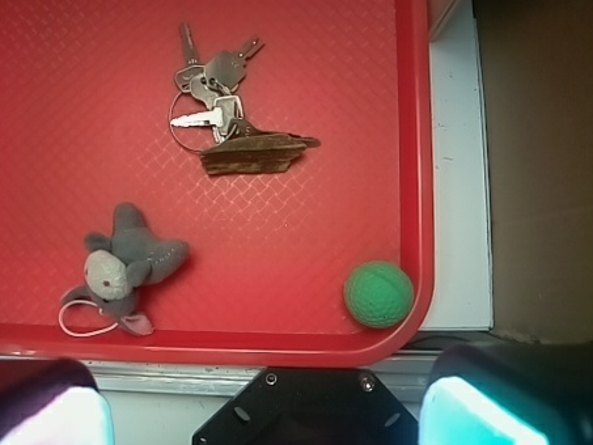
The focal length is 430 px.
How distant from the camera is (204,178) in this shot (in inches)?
11.65

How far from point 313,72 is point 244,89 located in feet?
0.17

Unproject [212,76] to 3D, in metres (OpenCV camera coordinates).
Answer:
(-0.058, -0.102, 0.299)

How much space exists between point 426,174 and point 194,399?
21.7 centimetres

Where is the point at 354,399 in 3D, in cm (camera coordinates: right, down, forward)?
(3.7, 11.1, 27.0)

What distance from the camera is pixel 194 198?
0.29m

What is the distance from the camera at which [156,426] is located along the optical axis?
0.27 m

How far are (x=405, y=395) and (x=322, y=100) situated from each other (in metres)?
0.21

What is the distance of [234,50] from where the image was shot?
308 millimetres

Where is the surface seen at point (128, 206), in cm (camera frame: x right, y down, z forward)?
(-10.8, -1.1, 27.1)

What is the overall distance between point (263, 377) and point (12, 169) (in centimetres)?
22.6

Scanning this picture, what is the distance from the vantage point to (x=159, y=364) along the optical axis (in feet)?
0.91

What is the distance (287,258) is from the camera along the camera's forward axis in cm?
29.6

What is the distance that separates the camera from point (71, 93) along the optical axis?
0.960 feet

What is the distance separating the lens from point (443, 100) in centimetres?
32.6

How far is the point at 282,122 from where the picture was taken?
1.007 ft

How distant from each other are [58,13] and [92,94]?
71mm

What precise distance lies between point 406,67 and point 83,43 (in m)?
0.23
